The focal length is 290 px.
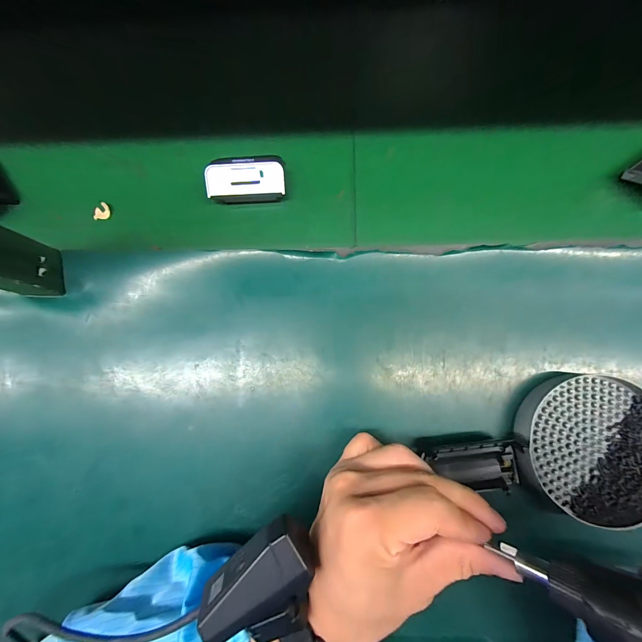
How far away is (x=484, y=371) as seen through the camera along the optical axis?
25.8 centimetres

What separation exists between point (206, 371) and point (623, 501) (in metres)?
0.355

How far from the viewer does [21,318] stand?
10.72 inches

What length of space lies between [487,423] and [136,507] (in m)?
0.323

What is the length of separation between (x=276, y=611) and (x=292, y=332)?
18.5cm

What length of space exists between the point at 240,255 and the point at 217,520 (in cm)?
23.5

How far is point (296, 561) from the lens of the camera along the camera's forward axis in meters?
0.165

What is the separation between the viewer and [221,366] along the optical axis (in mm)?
267

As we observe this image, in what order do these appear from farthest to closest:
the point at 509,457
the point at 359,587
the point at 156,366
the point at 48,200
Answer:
the point at 48,200, the point at 156,366, the point at 509,457, the point at 359,587

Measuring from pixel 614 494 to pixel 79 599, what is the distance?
45.2 centimetres

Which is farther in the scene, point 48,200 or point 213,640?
point 48,200

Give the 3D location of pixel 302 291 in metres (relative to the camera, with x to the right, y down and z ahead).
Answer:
(-0.018, -0.027, 0.270)

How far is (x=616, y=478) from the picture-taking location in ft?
0.752

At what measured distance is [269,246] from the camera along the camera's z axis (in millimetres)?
289

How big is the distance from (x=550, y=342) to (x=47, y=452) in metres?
0.475

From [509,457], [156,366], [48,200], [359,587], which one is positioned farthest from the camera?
[48,200]

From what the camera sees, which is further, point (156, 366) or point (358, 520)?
point (156, 366)

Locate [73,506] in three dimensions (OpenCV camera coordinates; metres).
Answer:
(-0.229, 0.171, 0.268)

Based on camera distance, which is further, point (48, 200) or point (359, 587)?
point (48, 200)

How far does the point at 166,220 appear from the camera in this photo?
0.298 metres

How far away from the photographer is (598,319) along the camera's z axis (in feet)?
0.866

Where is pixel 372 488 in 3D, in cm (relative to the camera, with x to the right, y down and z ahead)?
(3.1, 10.2, 17.7)

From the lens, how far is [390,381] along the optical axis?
26.2 centimetres
